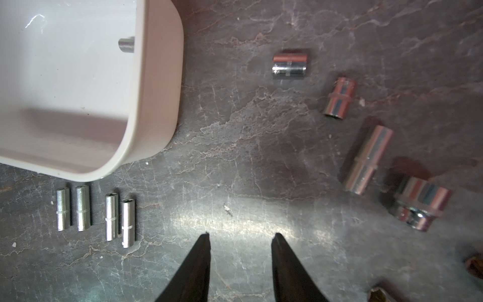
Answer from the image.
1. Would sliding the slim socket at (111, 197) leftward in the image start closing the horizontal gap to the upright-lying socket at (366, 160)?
no
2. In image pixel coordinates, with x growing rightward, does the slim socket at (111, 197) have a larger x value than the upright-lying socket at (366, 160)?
no
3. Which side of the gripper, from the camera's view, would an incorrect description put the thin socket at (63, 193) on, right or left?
right
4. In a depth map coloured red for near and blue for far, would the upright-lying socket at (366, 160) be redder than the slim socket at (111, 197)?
yes
